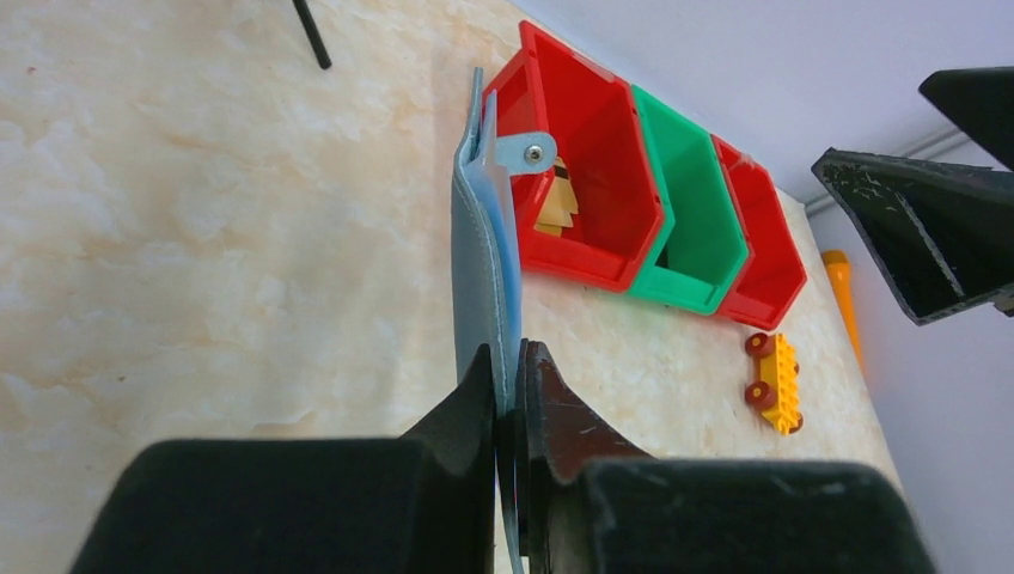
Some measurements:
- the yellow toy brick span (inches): 3.9
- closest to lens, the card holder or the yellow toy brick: card holder
